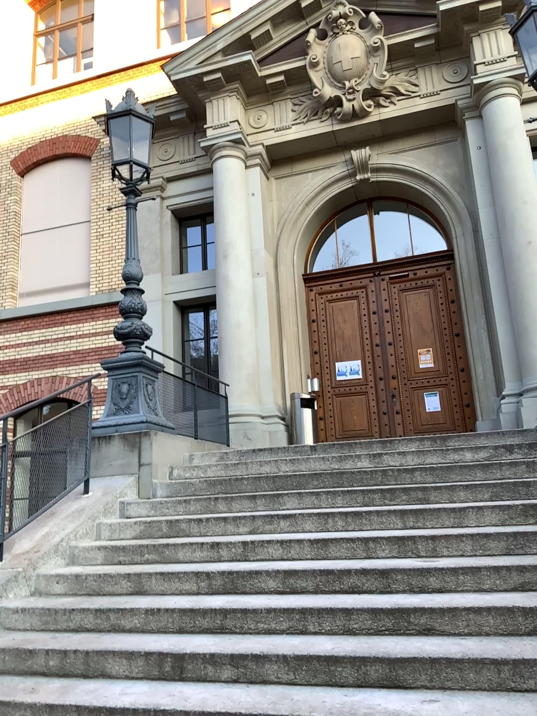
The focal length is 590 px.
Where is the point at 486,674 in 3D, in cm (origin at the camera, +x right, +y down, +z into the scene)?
(90, 133, 244)

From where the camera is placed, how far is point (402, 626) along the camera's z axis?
2.84m

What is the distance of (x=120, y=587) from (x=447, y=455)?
263cm

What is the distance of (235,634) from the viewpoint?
2.94 metres

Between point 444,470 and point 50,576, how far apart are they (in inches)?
113

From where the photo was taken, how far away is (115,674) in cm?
282

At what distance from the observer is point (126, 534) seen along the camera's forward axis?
430 centimetres

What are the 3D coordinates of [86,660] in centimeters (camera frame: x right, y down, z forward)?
(-89, 153, 294)

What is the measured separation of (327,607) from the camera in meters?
3.06

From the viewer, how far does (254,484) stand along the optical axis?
4.89 m

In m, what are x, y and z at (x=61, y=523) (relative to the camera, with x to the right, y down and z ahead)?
(-1.49, 1.25, 4.32)

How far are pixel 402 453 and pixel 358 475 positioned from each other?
0.50 meters

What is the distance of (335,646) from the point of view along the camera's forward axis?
267 cm

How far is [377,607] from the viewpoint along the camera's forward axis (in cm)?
299

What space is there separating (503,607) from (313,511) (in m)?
1.61

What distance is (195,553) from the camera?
3861 mm
